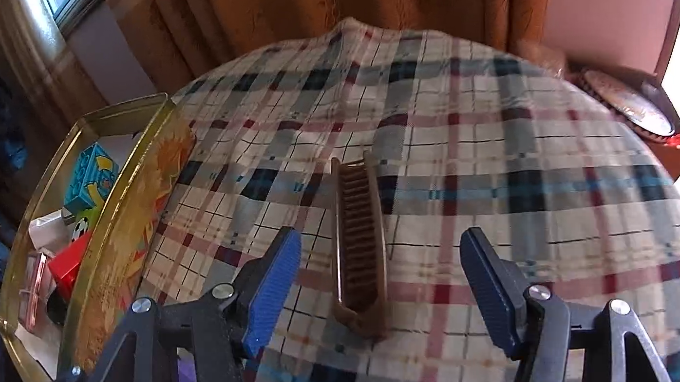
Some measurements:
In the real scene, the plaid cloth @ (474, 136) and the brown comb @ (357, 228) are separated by 89 millimeters, point to point.
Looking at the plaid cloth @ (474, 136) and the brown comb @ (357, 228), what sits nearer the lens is the brown comb.
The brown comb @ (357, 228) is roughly 24 millimeters across.
